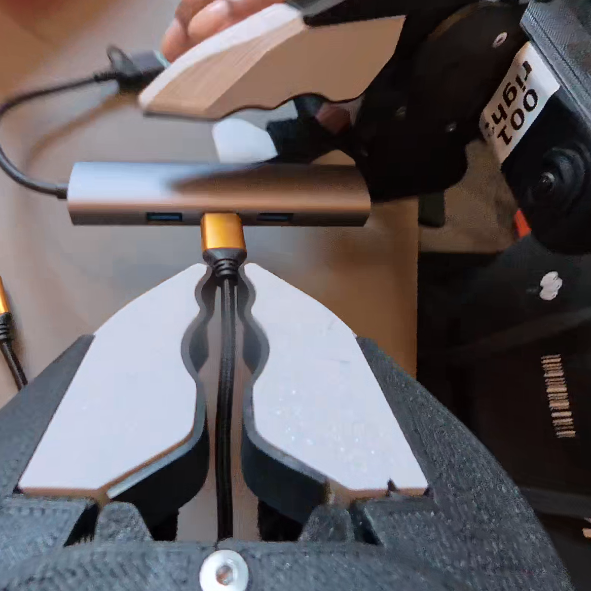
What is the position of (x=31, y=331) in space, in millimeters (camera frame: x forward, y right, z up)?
(170, -123, -16)

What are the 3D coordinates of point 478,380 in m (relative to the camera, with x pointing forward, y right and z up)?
(0.300, 0.117, -0.057)

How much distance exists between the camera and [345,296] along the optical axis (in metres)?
0.291

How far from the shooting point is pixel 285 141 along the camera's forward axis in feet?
0.635

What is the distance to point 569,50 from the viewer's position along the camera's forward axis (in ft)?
0.567

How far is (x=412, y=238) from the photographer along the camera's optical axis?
350 millimetres

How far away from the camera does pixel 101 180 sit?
13.5cm

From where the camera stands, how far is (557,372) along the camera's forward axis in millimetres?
279

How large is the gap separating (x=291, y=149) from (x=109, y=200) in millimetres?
90

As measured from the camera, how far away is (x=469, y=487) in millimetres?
70

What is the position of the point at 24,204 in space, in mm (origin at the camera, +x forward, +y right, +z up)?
(181, -135, 46)

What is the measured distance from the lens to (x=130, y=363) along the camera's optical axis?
82 mm

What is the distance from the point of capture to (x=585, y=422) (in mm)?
262

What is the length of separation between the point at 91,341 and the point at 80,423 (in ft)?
0.078
